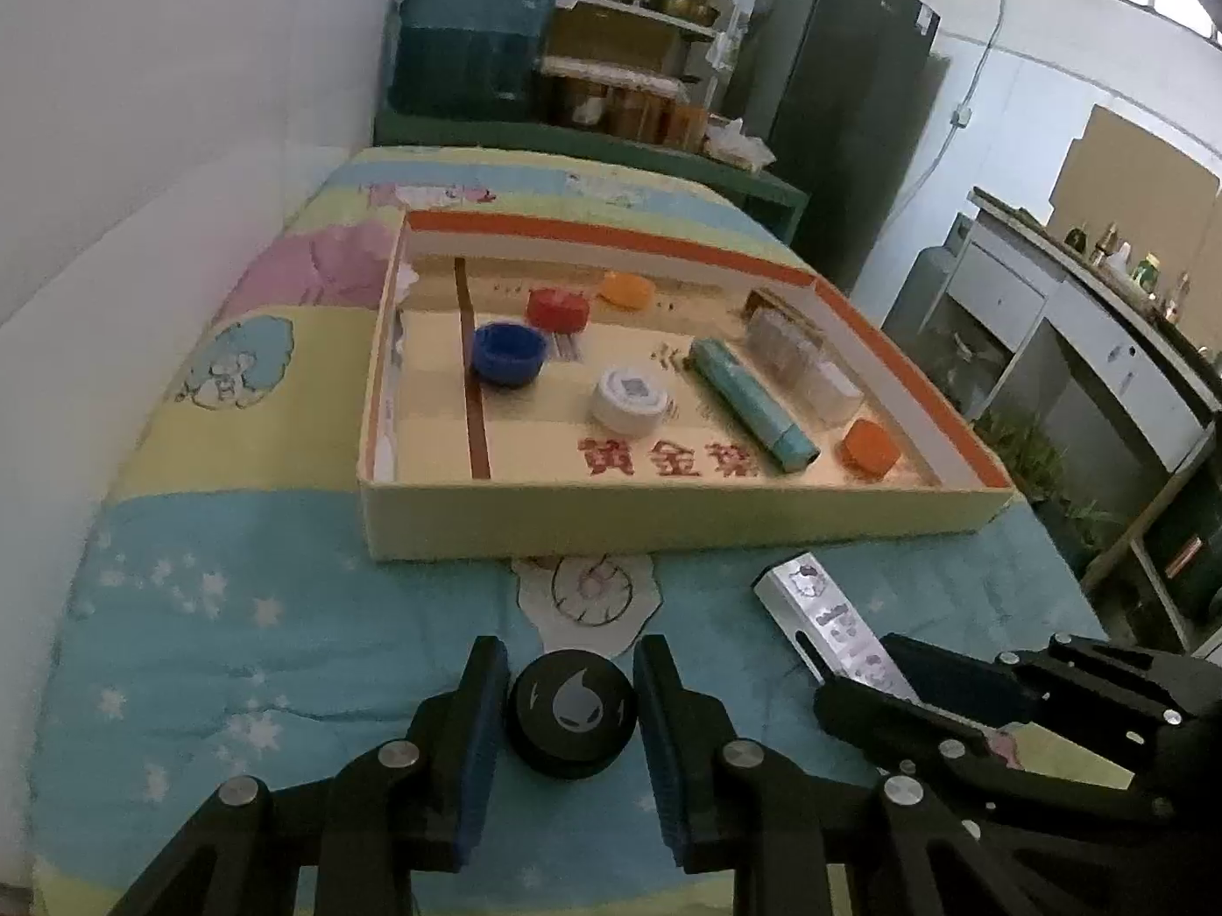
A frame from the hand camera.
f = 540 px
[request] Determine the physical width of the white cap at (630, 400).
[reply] Something like 29 millimeters.
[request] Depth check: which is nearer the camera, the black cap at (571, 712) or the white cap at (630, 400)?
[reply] Going with the black cap.
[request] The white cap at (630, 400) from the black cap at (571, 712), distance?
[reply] Looks like 128 millimeters.
